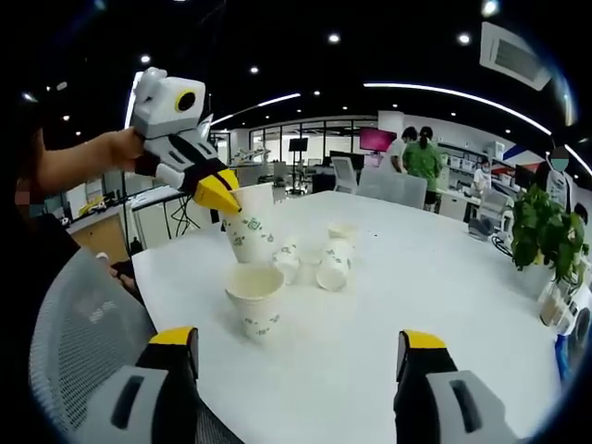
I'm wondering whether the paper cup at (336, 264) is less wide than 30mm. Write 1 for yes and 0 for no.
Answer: 0
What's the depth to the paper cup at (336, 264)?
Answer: 33.7cm.
